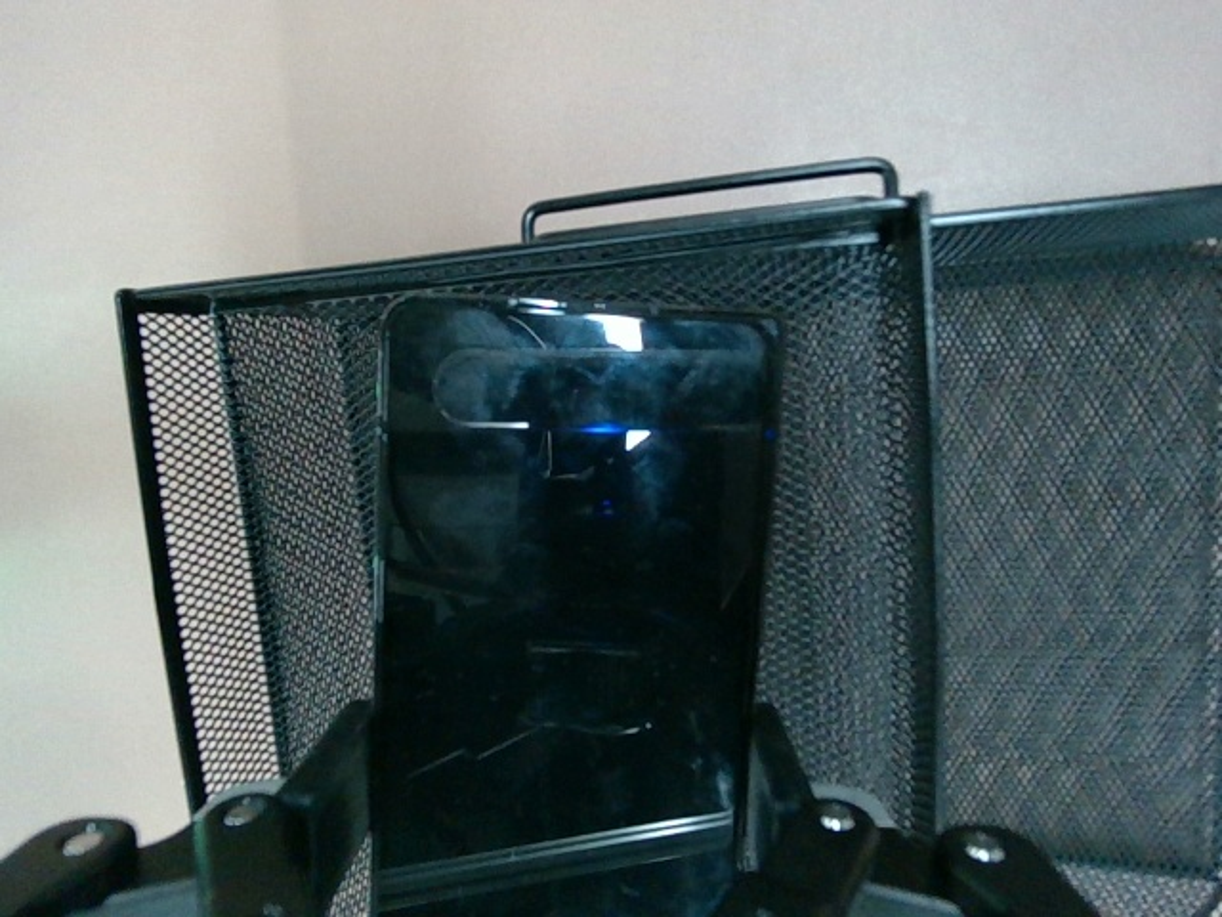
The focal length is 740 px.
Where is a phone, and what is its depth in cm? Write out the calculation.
Pixel: (575, 482)
Opposite edges: (376, 602), (759, 613)
Apparent span = √((759 - 376)² + (613 - 602)²) = 383 px
Physical span ≈ 7.0 cm
Depth = focal length × physical span / apparent span = 740 × 7.0 / 383 = 13.5 cm
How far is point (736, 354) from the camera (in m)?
0.131
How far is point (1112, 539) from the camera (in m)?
0.282
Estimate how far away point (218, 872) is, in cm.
9.6
